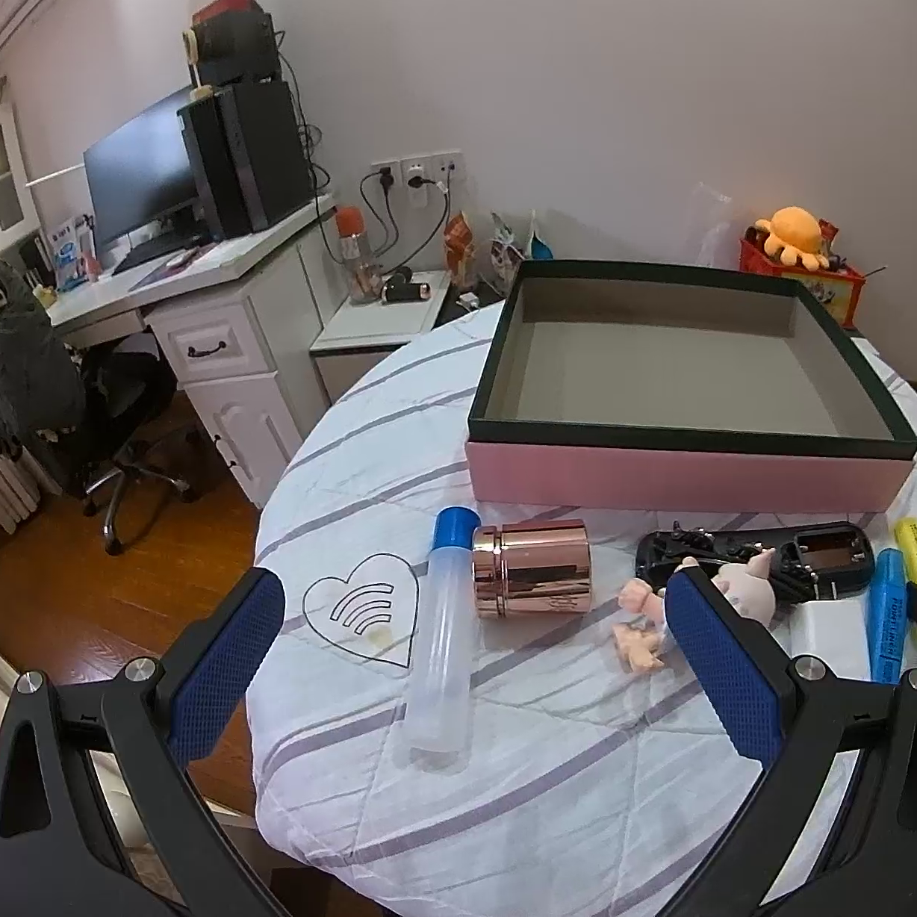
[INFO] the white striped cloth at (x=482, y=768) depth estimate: 15.5 cm
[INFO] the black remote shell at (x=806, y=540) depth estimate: 20.1 cm
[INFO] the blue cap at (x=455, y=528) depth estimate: 23.4 cm
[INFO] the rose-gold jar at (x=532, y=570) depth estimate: 19.3 cm
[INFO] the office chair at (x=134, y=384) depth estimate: 111.9 cm
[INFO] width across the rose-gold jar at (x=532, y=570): 5.2 cm
